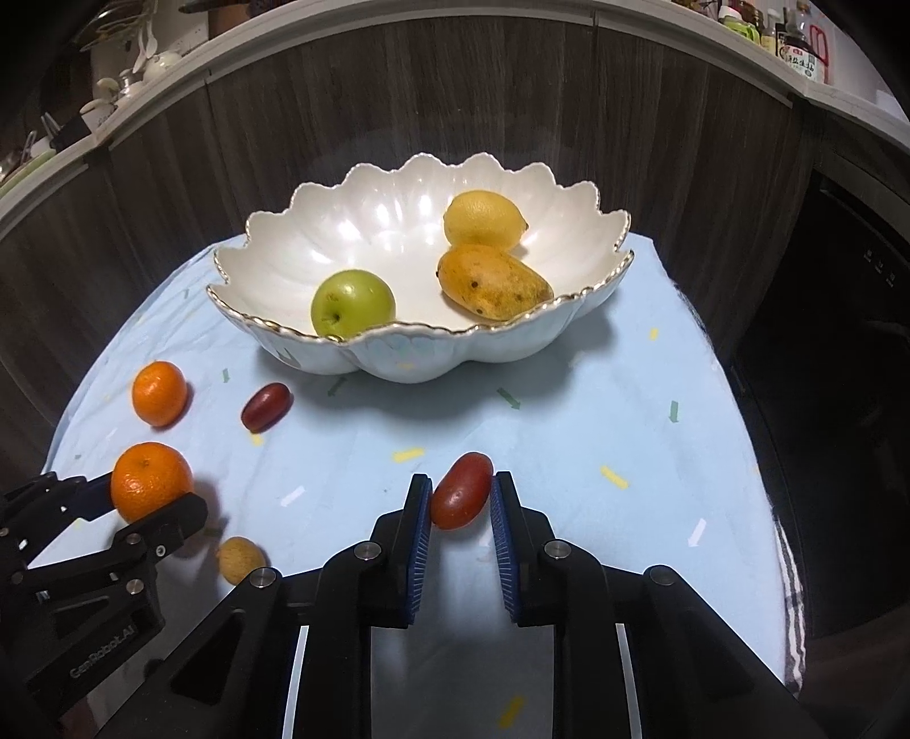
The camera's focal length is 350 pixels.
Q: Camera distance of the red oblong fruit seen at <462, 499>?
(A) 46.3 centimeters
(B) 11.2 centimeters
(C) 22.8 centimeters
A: B
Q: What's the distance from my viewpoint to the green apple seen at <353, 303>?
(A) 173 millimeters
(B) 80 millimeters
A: A
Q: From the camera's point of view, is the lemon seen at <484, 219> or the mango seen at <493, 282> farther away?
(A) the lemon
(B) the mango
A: A
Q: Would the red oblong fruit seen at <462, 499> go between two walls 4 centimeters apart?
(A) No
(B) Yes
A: B
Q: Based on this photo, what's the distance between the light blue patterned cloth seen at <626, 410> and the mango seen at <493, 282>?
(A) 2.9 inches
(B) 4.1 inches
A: B
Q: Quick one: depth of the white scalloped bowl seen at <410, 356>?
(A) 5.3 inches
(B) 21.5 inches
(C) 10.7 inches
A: A
